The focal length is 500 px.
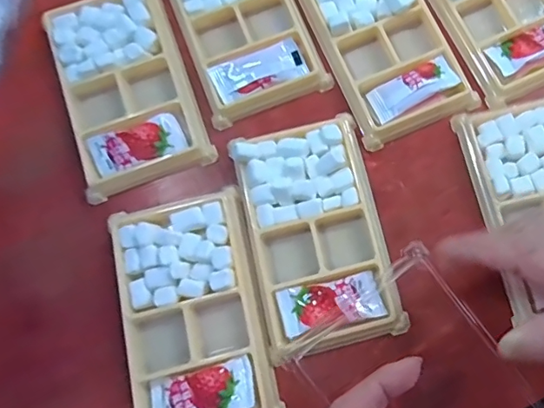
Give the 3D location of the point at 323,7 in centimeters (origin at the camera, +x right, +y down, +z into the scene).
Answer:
(3.6, -13.1, 33.2)

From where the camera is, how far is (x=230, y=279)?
0.30 m

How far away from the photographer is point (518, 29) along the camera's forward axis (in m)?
0.31

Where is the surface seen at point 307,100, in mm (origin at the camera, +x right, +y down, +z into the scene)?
(25, -69, 334)

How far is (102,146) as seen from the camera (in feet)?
1.10

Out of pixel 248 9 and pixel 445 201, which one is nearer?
pixel 445 201

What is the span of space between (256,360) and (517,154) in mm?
196

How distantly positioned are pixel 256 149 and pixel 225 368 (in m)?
0.13

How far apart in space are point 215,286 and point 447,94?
7.24 inches

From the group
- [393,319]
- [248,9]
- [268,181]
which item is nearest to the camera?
[393,319]

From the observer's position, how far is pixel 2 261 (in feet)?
1.10

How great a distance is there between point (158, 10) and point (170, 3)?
1.7 cm

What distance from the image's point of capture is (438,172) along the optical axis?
0.992ft

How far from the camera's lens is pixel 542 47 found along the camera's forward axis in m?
0.30

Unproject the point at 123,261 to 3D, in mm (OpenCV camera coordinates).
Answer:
(-81, 33, 318)

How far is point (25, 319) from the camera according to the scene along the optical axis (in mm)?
329

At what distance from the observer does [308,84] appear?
1.078 feet

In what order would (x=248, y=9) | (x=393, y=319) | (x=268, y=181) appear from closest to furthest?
1. (x=393, y=319)
2. (x=268, y=181)
3. (x=248, y=9)

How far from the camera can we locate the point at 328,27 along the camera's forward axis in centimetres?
32.2

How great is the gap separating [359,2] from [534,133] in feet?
0.47

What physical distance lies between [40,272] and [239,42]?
18.6 centimetres

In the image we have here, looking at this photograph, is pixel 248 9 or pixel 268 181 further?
pixel 248 9
